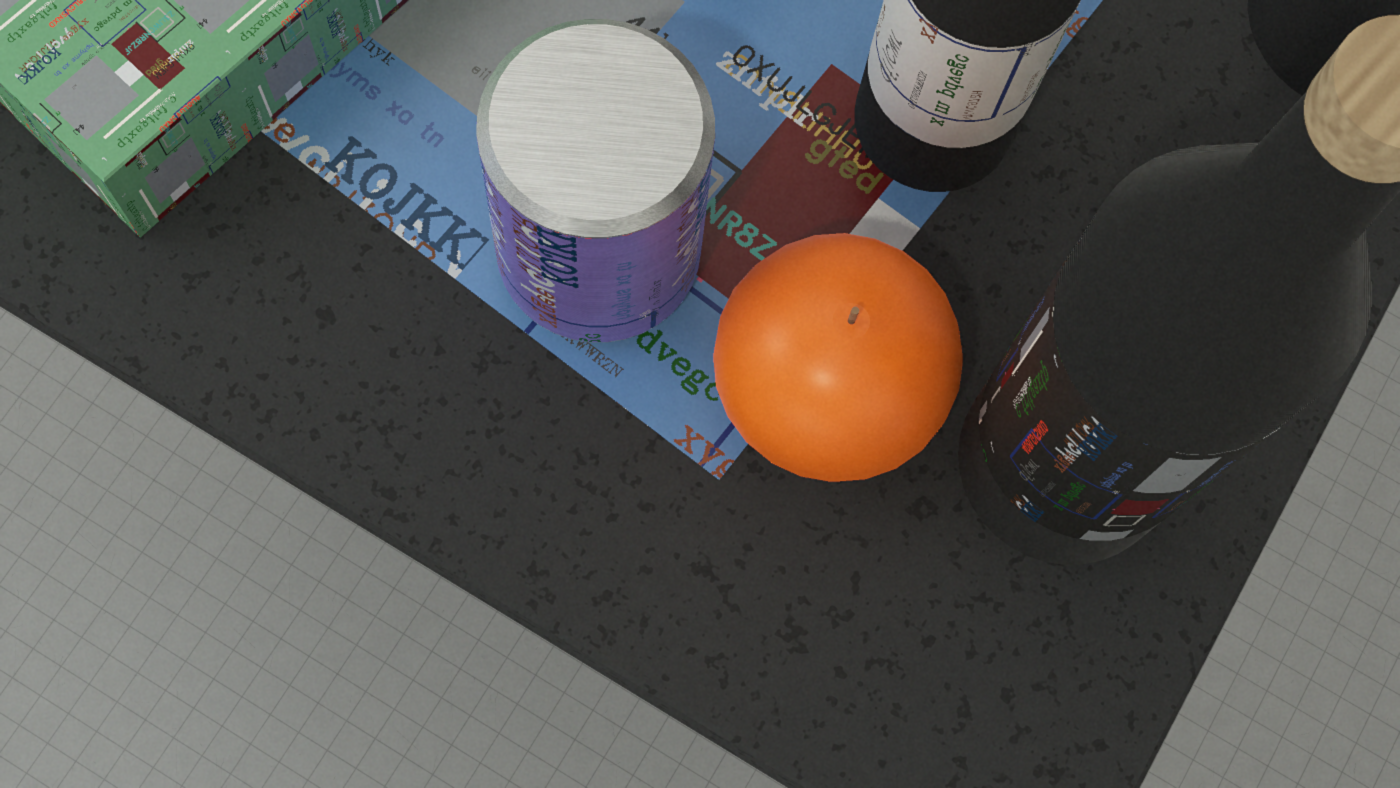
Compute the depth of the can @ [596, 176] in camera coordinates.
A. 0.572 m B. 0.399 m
A. 0.572 m
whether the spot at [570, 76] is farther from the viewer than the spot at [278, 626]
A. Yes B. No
B. No
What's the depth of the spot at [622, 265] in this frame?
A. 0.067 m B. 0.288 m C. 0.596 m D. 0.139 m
C. 0.596 m
